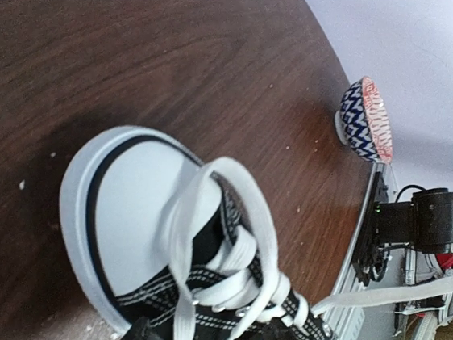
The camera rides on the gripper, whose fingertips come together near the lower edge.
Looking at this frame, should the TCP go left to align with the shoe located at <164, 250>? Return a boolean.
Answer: true
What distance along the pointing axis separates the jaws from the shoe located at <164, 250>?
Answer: In the gripper's forward direction, the gap from the tips to the shoe located at <164, 250> measures 2.4 centimeters.
